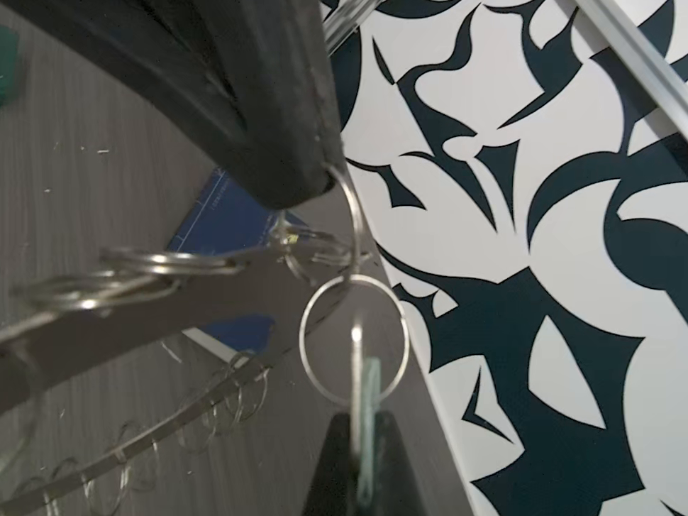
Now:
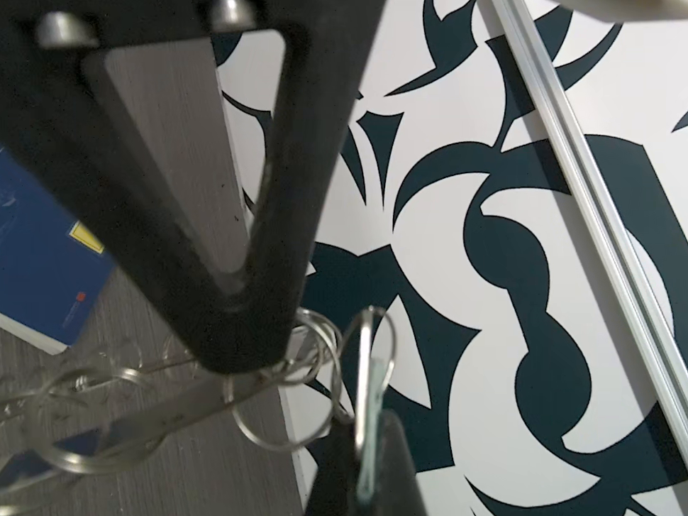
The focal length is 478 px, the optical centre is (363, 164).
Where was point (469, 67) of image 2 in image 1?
[577, 84]
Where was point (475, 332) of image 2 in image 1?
[638, 340]
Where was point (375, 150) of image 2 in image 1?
[497, 179]
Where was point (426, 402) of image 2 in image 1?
[599, 422]
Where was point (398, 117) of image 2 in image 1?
[515, 145]
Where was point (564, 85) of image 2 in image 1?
[684, 77]
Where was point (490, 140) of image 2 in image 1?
[614, 147]
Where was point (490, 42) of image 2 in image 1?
[595, 57]
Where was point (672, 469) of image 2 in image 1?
out of view
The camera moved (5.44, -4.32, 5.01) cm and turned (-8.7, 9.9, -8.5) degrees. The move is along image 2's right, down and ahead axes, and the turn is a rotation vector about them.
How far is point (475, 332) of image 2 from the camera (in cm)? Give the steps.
Same point in image 1: (638, 340)
Lens distortion: small, but non-square pixels can throw off triangulation
Depth by eye ≈ 51.8 cm
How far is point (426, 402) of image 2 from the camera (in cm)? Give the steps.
Same point in image 1: (599, 422)
Lens distortion: small, but non-square pixels can throw off triangulation
Depth by eye ≈ 53.3 cm
